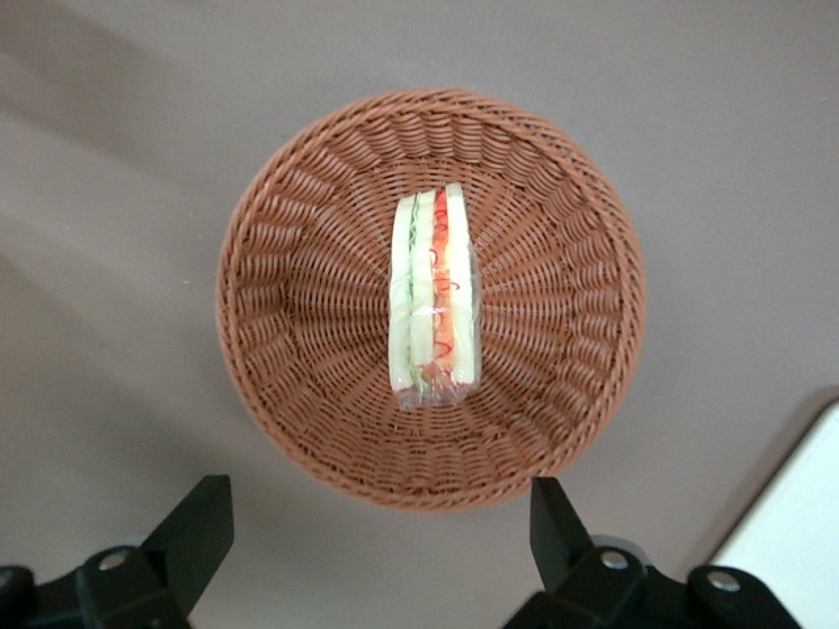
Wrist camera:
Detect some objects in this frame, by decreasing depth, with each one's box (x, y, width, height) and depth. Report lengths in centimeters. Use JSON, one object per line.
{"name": "white rectangular object", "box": [712, 402, 127, 227], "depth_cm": 42.0}
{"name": "brown wicker basket", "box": [218, 89, 427, 421], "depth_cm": 39.0}
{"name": "wrapped sandwich", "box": [389, 183, 92, 227], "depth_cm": 30.1}

